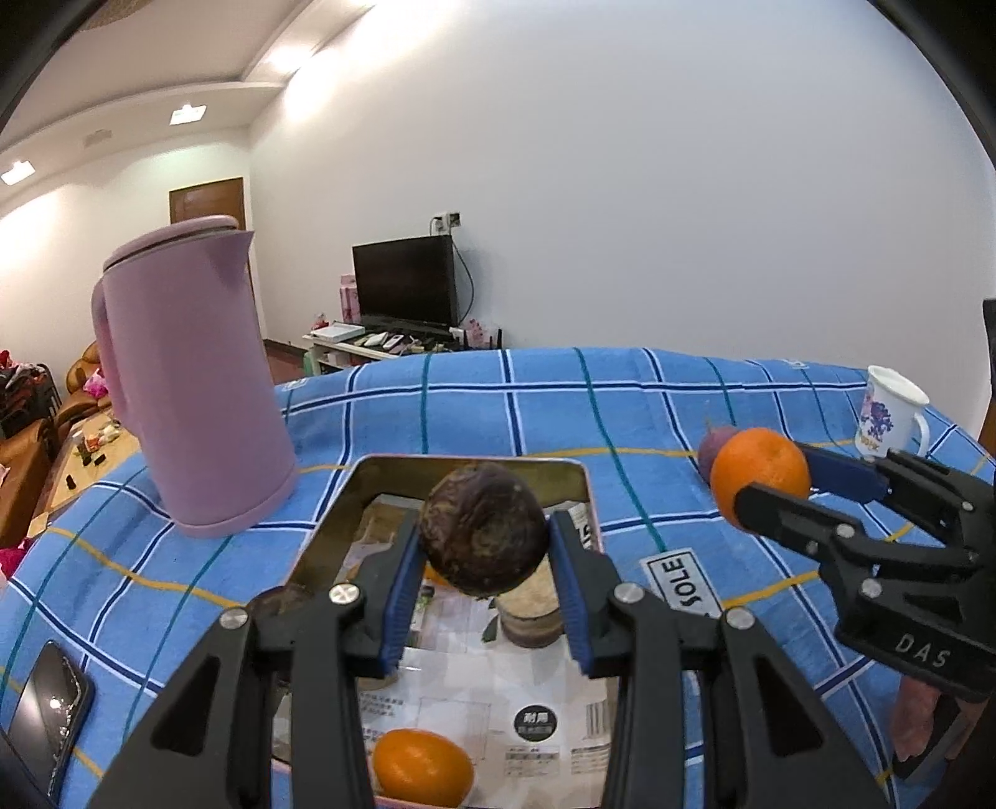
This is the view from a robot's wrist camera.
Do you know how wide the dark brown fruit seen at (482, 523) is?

roughly 1.5 inches

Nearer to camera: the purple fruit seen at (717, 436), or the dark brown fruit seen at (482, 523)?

the dark brown fruit

